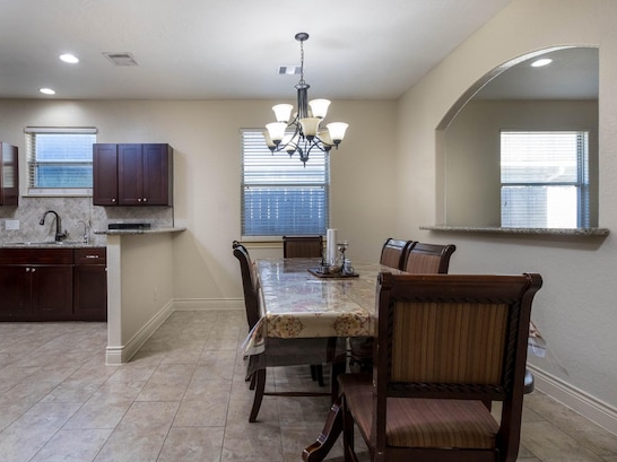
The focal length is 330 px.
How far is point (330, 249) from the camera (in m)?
2.195
